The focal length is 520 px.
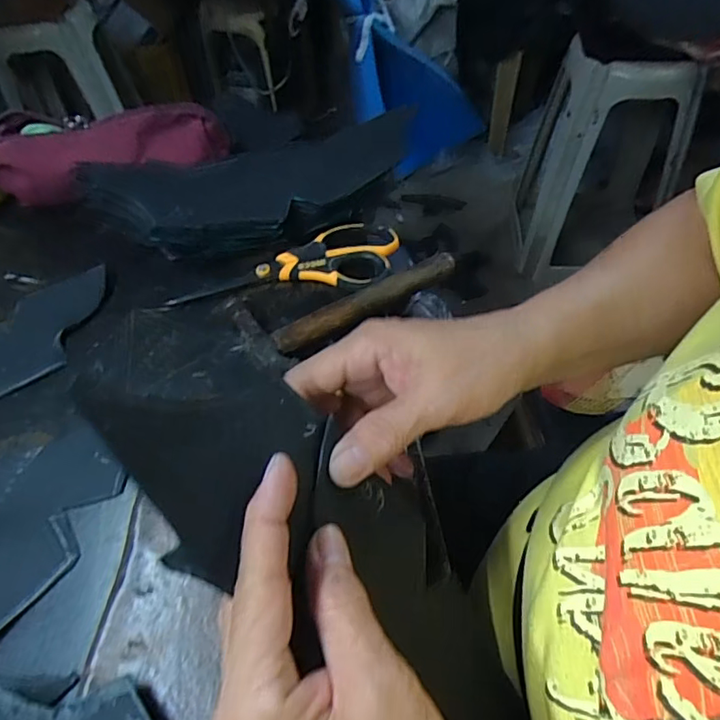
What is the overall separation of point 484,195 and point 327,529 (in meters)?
1.639

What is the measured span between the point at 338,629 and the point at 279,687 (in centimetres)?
2.8

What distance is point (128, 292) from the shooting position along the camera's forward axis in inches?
18.28

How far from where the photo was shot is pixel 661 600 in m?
0.192

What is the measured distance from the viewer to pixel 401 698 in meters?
0.165

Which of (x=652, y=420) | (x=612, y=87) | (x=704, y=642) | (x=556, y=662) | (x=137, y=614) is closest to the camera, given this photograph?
(x=704, y=642)

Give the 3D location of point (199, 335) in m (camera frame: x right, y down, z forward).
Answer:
(-0.130, -0.020, 0.425)

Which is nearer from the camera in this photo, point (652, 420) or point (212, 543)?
point (212, 543)

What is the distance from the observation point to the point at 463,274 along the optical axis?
5.002 ft

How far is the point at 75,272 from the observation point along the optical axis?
1.539 ft

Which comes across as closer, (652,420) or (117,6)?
(652,420)

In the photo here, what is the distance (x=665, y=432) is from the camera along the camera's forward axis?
0.678 ft

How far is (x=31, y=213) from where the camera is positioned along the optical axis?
0.532 m

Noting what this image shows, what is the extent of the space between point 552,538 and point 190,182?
417 mm

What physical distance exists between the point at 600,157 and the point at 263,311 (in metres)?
1.404

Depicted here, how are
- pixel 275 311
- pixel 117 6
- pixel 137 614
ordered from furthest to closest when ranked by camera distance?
1. pixel 117 6
2. pixel 275 311
3. pixel 137 614

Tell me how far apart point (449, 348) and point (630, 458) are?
8.9 centimetres

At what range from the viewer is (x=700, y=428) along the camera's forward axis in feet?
0.631

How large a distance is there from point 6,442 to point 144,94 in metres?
2.432

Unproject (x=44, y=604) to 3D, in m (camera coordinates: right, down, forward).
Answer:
(-0.186, 0.144, 0.308)

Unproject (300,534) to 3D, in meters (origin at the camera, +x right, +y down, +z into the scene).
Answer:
(-0.024, 0.070, 0.208)

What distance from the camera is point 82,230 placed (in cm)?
51.0

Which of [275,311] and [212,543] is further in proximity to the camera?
[275,311]
